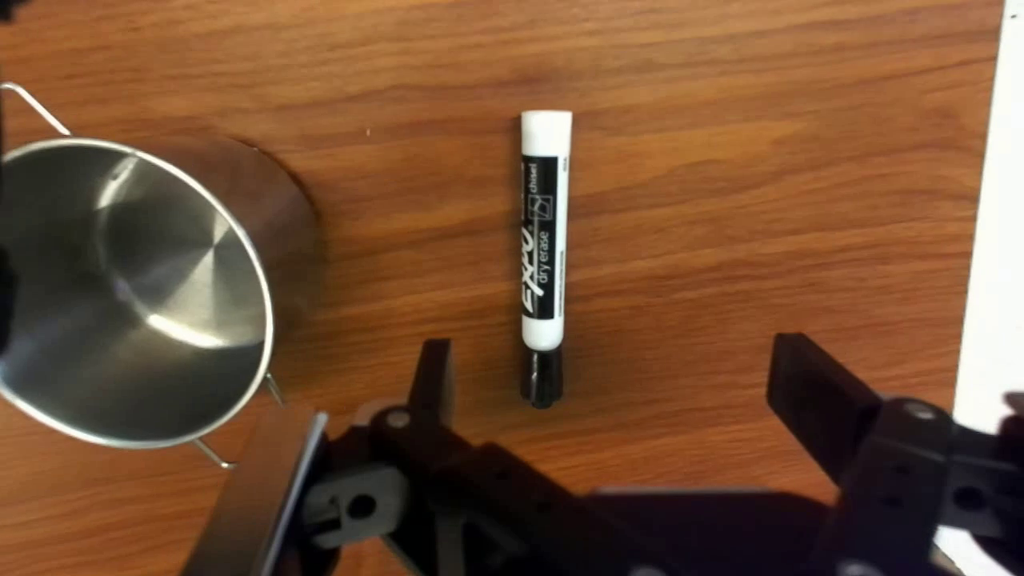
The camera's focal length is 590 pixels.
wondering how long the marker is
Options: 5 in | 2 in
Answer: 5 in
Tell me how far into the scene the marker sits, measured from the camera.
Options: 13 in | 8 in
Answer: 8 in
